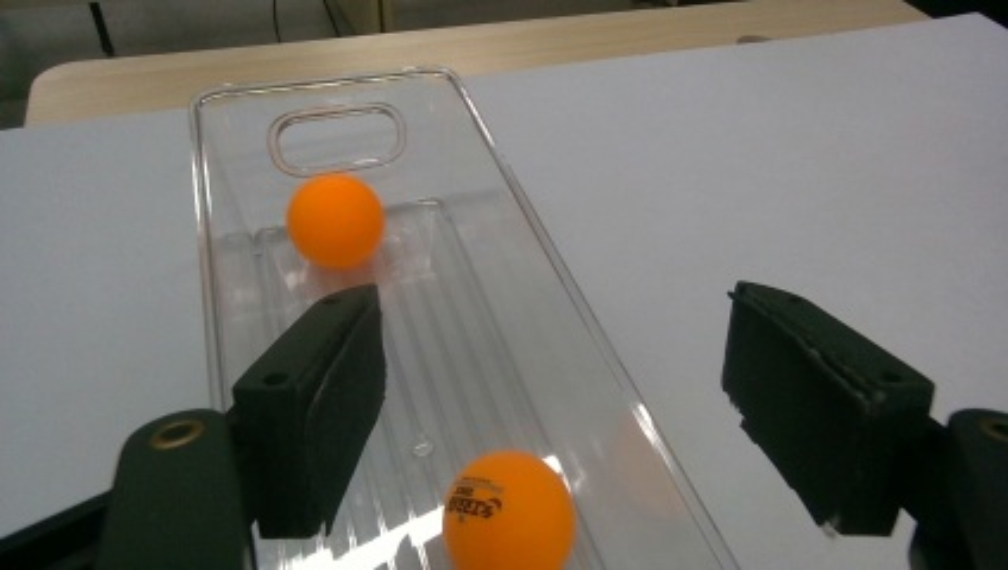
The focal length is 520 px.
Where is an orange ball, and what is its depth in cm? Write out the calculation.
Position in the image: (334, 210)
Edges: (288, 220), (383, 220)
Size in the image = 383 - 288 = 95 px
Real size ≈ 3.7 cm
Distance from the camera = focal length · real size / size in the image = 520 · 3.7 / 95 = 20.3 cm
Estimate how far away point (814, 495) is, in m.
0.074
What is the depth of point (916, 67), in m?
0.425
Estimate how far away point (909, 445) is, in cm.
6.4
